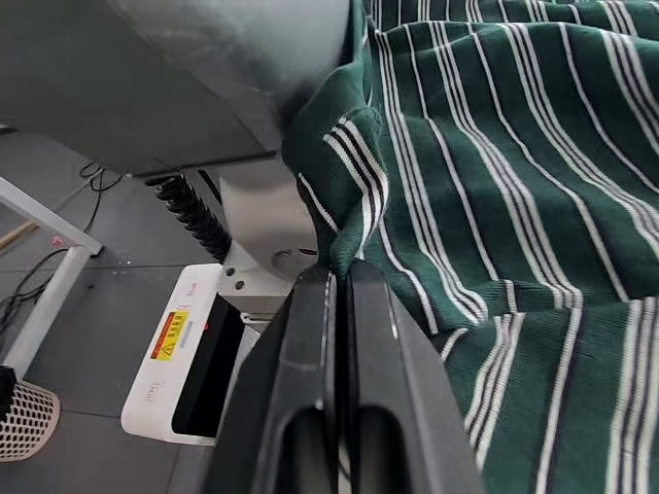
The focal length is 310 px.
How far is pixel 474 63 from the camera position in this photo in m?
0.17

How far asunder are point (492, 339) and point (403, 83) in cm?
15.2

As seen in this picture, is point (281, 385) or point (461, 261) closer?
point (281, 385)

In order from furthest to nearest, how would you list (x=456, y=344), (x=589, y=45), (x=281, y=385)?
(x=589, y=45), (x=456, y=344), (x=281, y=385)

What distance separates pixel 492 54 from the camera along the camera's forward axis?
16.8cm

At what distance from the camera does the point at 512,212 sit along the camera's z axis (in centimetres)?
12.7

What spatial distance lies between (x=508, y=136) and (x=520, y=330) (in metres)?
0.10

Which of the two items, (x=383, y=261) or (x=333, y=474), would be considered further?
(x=383, y=261)

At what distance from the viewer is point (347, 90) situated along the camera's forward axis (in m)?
0.10

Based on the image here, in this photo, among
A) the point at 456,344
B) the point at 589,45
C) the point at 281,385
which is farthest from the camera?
the point at 589,45

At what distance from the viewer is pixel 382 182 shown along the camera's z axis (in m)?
0.10

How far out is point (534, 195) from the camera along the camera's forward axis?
12.9cm

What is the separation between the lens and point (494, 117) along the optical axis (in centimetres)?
16.1

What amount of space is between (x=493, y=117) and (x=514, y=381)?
131 millimetres

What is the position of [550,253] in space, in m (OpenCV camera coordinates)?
(0.081, -0.002, 0.117)

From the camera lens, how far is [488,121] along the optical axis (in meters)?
0.16

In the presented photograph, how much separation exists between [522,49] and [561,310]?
5.56 inches

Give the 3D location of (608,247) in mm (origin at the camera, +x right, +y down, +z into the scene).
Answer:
(98, -5, 111)

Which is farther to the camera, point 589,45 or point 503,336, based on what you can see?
point 589,45

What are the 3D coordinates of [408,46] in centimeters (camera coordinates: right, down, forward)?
(4.6, -13.2, 19.3)

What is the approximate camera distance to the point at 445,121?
0.17 meters

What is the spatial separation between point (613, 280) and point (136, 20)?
162mm
